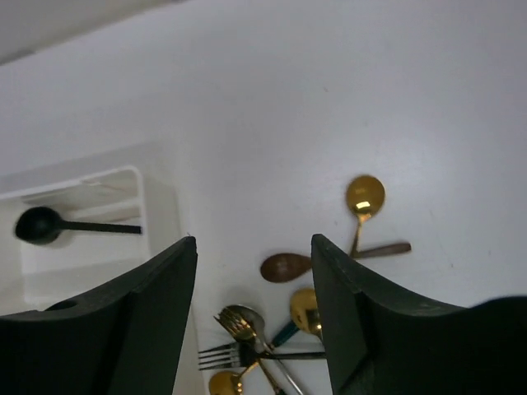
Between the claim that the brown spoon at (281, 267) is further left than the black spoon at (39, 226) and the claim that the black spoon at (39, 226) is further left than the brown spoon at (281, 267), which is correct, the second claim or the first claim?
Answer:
the second claim
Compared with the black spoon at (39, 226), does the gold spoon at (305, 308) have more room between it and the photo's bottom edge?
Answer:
no
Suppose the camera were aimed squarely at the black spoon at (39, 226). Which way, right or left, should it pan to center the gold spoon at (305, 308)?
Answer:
right
